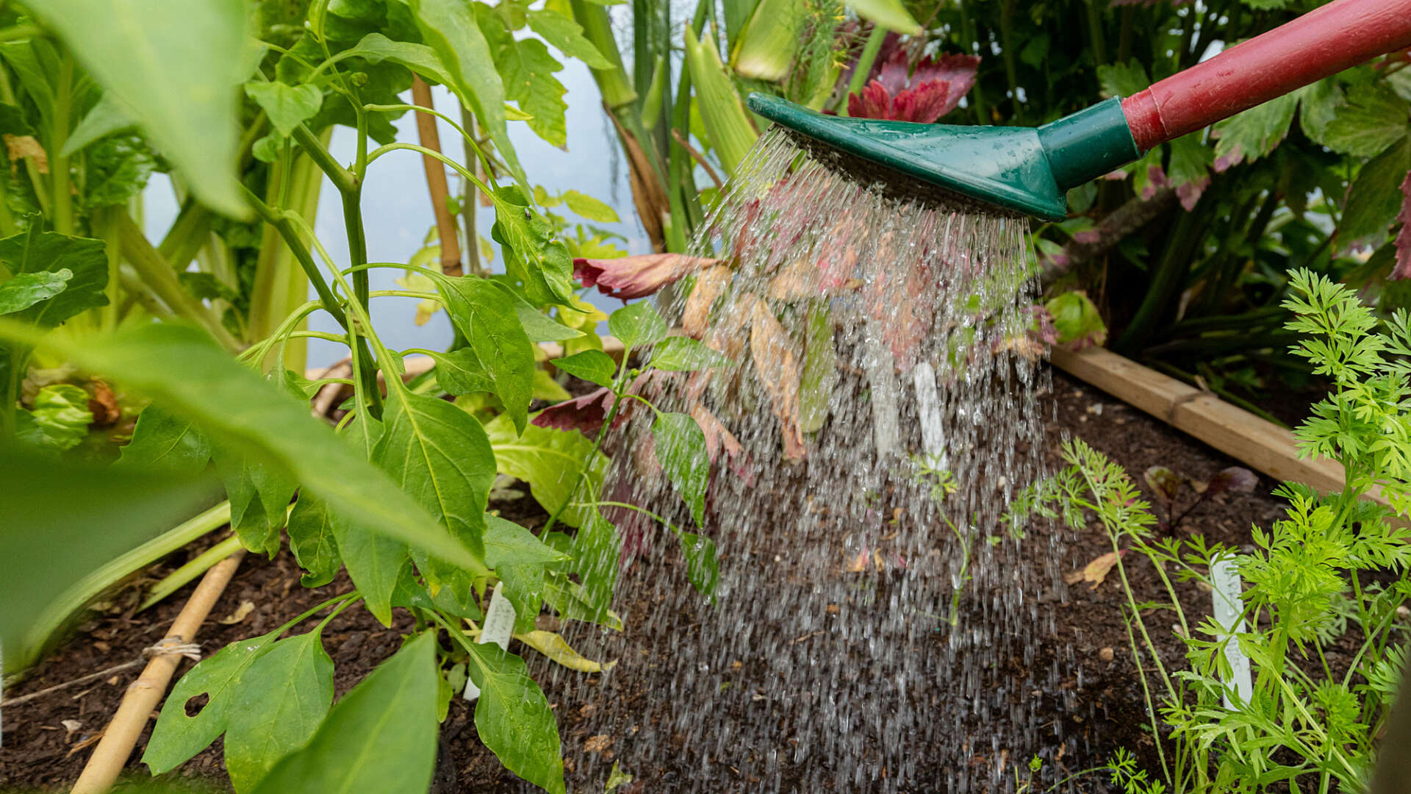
Q: Determine whether the red-tinged leaf at (x=635, y=273) or the wooden bed edging at (x=1202, y=418) is closer to the camera.
Options: the wooden bed edging | the red-tinged leaf
A: the red-tinged leaf
Q: Please tell me how long the red-tinged leaf at (x=635, y=273) is.
Options: 4.6 in | 2.2 in
A: 4.6 in
Q: the wooden bed edging at (x=1202, y=418) how wide
Options: 6.8 in | 3.4 in | 0.9 in | 1.8 in
A: 1.8 in
Q: I need the width of the plastic plant marker at (x=1231, y=625).
A: 0.6 in
Q: So how far away from us is the bamboo stake at (x=151, y=684) in this picture?
Options: 37.3 in | 25.6 in
A: 25.6 in
Q: Q: distance between the red-tinged leaf at (x=635, y=273) and the bamboo stake at (x=151, y=684)?
Options: 17.7 in | 25.2 in
A: 17.7 in
Q: How far do you reckon the plastic plant marker at (x=1231, y=625) is from the wooden bed edging at (x=1202, y=418)?
Options: 10.5 in | 17.9 in
A: 17.9 in
